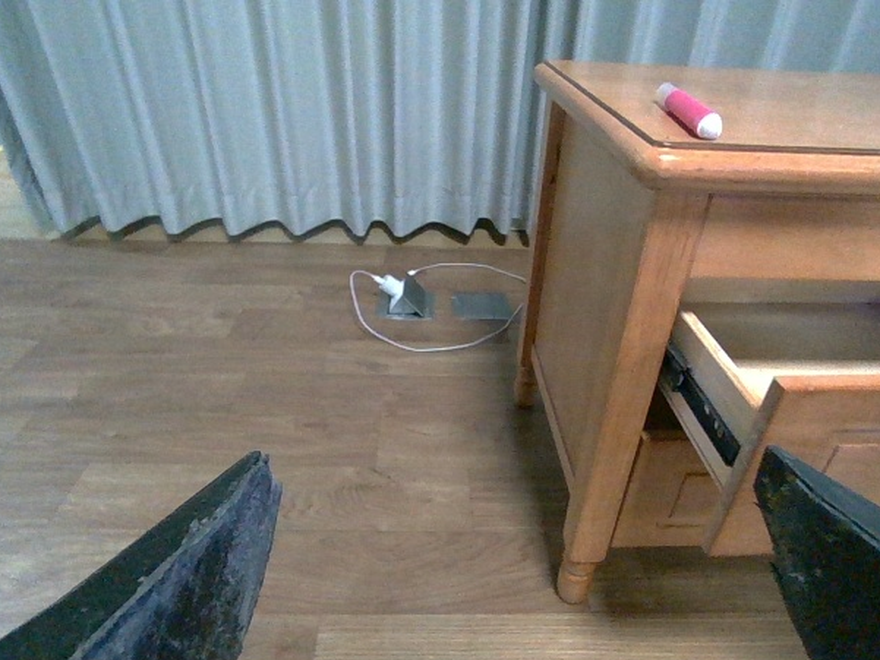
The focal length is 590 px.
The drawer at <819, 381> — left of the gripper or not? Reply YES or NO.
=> NO
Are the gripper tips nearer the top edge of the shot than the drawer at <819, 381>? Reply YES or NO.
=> NO.
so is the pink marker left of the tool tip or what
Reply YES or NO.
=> NO
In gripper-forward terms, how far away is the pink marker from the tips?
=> About 31.9 centimeters along the axis.
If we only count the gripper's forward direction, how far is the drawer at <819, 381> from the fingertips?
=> 18.1 centimeters ahead.
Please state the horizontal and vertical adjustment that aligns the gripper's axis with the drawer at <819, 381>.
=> The gripper should go 18.5 centimeters to the right and 9.3 centimeters down.
